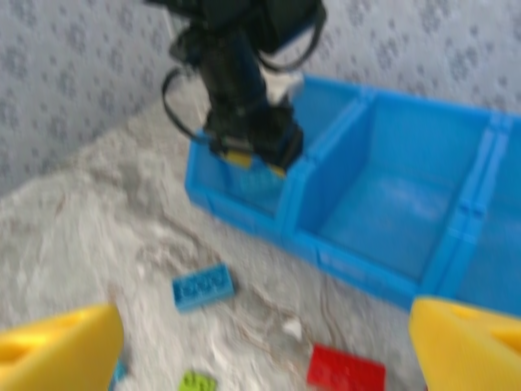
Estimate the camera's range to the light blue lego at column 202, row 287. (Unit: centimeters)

35.4

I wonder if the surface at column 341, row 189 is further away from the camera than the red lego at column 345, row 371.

Yes.

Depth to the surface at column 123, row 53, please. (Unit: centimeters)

67.5

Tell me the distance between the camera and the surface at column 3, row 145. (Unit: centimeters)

55.4

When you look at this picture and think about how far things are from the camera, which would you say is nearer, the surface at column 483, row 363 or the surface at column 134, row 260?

surface at column 483, row 363

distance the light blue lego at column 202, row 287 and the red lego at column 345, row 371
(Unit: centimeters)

16.8

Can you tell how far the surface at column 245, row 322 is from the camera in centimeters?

33.4

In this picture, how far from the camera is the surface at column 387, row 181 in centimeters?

45.0

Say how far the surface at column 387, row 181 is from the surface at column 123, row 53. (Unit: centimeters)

59.8

